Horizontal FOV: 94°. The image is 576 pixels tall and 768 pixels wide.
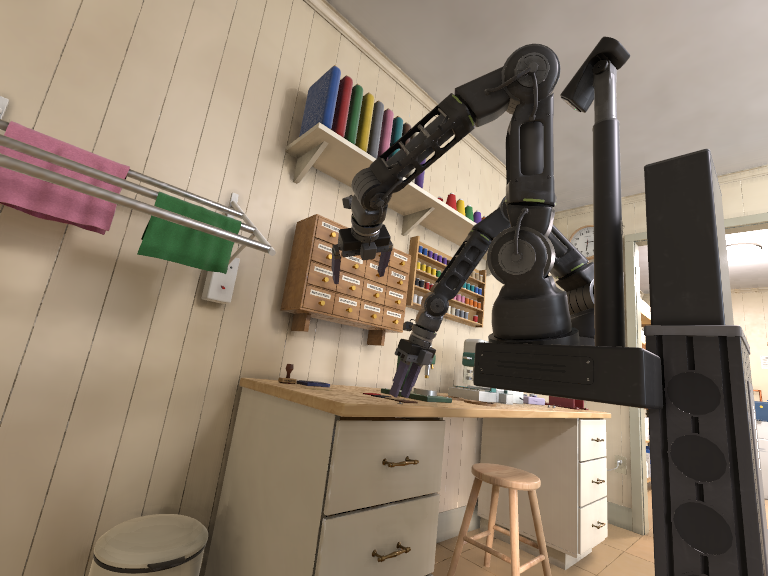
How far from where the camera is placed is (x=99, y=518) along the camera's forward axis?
987mm

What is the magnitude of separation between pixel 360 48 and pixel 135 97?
1.123 m

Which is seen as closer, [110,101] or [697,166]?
[697,166]

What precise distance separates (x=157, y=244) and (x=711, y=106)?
2707 mm

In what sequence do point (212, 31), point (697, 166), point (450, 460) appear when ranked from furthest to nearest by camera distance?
1. point (450, 460)
2. point (212, 31)
3. point (697, 166)

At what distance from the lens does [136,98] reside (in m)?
1.126

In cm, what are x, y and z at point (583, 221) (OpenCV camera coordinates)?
(174.1, -58.0, 314.1)

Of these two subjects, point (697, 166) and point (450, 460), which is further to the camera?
point (450, 460)

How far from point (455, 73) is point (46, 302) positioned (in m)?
2.010

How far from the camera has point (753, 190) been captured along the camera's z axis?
7.828 feet

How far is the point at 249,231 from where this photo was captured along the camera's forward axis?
3.465ft

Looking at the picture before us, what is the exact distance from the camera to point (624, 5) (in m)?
1.503

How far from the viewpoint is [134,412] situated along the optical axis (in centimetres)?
105.9

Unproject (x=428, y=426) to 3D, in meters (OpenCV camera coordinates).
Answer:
(0.130, 0.405, 1.051)

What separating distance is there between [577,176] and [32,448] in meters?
3.224

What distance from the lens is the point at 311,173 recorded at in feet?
5.088

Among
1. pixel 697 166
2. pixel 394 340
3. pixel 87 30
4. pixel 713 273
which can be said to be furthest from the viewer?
pixel 394 340

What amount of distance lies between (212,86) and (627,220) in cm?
303.4

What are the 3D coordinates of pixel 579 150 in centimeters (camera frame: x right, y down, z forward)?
(132.1, -92.9, 243.2)

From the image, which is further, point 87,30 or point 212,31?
point 212,31

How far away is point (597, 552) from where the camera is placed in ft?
6.613

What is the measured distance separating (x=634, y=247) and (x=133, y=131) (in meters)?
3.217

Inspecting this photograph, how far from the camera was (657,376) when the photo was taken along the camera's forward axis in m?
0.527
